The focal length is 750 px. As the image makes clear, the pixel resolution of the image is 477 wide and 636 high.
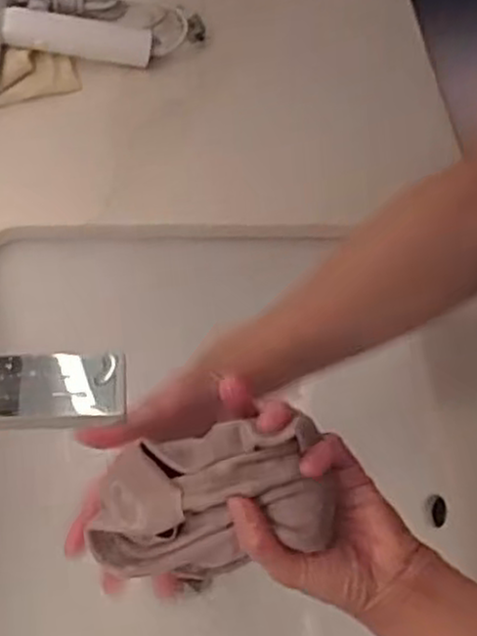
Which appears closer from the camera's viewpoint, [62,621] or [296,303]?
[296,303]

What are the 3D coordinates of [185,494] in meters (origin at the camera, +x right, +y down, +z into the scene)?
(-0.029, 0.094, 0.397)

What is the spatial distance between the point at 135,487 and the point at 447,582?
0.564 ft

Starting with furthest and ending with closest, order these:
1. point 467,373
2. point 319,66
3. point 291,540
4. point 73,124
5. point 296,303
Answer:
point 319,66 > point 73,124 > point 467,373 > point 296,303 > point 291,540

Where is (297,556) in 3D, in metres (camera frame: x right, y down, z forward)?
(0.029, 0.125, 0.402)

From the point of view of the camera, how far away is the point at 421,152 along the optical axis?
1059mm

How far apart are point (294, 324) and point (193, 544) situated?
156 millimetres

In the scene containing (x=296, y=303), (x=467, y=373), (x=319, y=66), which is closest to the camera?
(x=296, y=303)

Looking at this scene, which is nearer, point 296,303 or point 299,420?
point 299,420

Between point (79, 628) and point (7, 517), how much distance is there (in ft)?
0.324

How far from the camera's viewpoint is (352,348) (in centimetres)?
50.4

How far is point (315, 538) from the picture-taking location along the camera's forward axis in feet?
1.317

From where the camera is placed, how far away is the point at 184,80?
0.755 m

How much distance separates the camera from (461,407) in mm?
597

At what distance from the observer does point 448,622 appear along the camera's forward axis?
1.303ft

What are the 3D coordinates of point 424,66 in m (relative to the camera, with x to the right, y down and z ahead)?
(0.230, -0.318, 1.004)

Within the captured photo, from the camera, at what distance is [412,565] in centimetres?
41.9

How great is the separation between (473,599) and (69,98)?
1.787 ft

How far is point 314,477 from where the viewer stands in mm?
401

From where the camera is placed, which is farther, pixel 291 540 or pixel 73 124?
pixel 73 124

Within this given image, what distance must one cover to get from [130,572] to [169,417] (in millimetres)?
104

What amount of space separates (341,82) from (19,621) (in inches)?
29.00

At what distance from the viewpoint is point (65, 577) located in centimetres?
56.3
